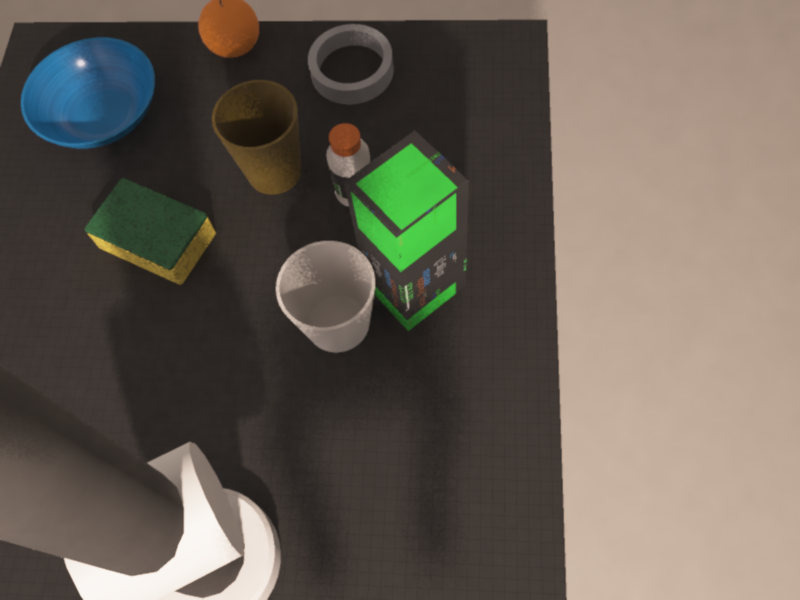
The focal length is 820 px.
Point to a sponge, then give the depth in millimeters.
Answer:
[151,230], 823 millimeters

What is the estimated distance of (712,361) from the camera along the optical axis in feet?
5.214

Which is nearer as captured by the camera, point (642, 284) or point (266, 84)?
point (266, 84)

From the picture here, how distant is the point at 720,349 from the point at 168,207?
1167mm

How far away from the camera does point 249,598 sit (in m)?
0.673

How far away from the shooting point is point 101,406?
31.04 inches

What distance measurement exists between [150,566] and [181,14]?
71.31 inches

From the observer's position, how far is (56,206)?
888 mm

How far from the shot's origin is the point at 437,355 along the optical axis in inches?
31.11

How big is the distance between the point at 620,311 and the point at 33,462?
1.434 m

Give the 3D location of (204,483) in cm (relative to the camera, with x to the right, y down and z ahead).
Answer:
(-13.3, 12.5, 55.7)

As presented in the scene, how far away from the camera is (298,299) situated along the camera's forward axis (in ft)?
2.559

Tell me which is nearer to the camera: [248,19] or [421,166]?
[421,166]

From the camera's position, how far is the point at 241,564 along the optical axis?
67.9 centimetres

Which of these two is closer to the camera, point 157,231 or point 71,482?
point 71,482

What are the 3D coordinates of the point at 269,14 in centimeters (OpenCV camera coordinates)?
(-32.4, -70.8, 203.3)

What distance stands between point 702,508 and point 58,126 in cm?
122.2

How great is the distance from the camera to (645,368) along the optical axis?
159.1cm

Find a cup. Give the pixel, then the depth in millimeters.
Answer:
(260, 125), 866 millimeters
